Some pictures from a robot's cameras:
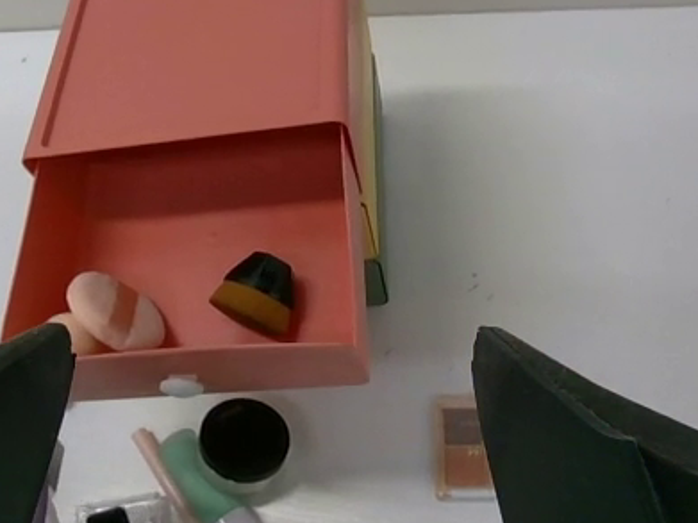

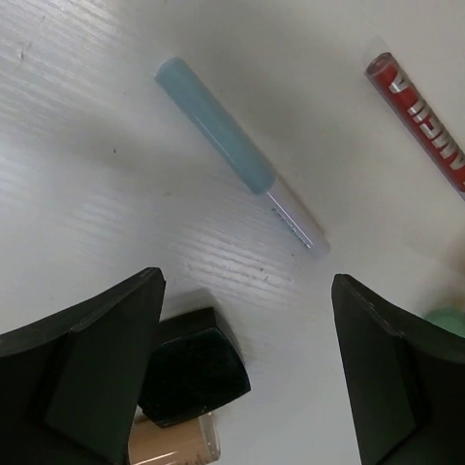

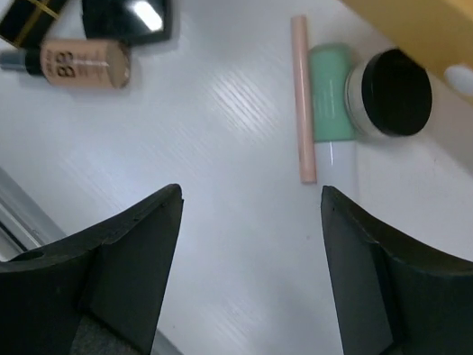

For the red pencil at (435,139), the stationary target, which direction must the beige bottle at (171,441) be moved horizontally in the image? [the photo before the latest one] right
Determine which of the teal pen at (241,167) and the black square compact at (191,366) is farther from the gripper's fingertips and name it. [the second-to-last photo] the black square compact
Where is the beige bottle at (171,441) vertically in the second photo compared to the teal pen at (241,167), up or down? down
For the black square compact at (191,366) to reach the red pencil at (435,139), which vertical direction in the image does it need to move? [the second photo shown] up
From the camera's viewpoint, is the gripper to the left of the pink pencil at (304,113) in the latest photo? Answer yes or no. yes
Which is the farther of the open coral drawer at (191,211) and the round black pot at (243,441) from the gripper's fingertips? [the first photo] the round black pot
